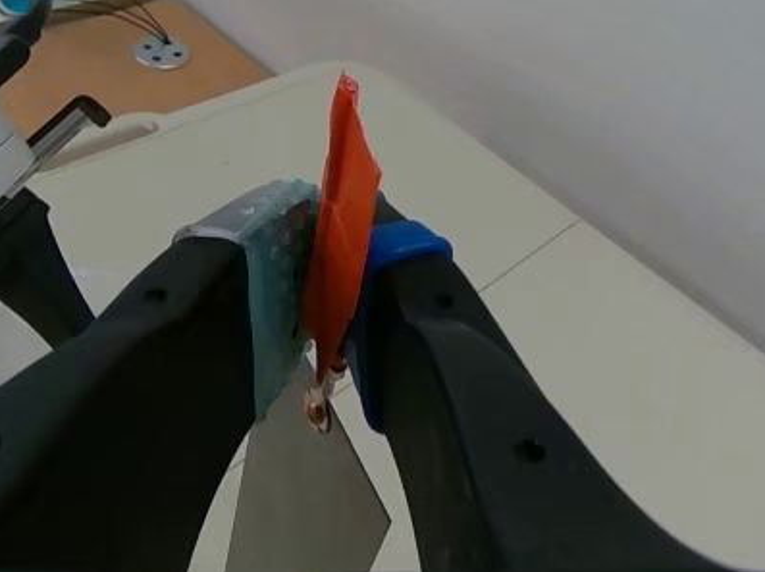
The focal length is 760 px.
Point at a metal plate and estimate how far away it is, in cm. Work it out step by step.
Location: (162, 54)
Endpoints: (133, 52), (189, 52)
Span in pixels = 189 - 133 = 56 px
Physical span ≈ 7.5 cm
Distance = focal length · physical span / span in pixels = 760 · 7.5 / 56 = 101.8 cm
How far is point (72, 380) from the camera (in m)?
0.072
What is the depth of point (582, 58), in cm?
72.3
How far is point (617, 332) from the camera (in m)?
0.540
